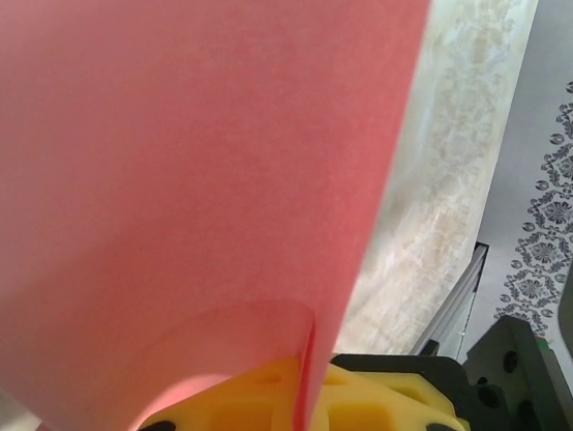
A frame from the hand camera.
**Question:** How much distance separates the camera from the pink sheet at (181, 185)?
[a] 854 millimeters [b] 90 millimeters [c] 403 millimeters [d] 190 millimeters
**Answer:** b

**Question:** Estimate depth: pixel (436, 425).
[a] 34 millimeters [b] 111 millimeters [c] 61 millimeters
**Answer:** c

**Question:** Straight-line distance, the pink sheet at (181, 185) to pixel (258, 147)?
[a] 6 millimeters [b] 24 millimeters [c] 12 millimeters [d] 48 millimeters
**Answer:** b

**Question:** camera to pixel (476, 139) distance pls
[a] 697 millimeters [b] 1478 millimeters [c] 155 millimeters [d] 328 millimeters
**Answer:** d

**Question:** Say how far pixel (255, 408) is from pixel (436, 425).
[a] 30 millimeters [b] 15 millimeters
**Answer:** a

**Question:** Between pixel (476, 139) and pixel (174, 107), what's the distance?
[a] 177 millimeters [b] 103 millimeters [c] 306 millimeters [d] 60 millimeters
**Answer:** c

**Question:** pixel (174, 107) further from lens than pixel (258, 147)
[a] Yes [b] No
**Answer:** b

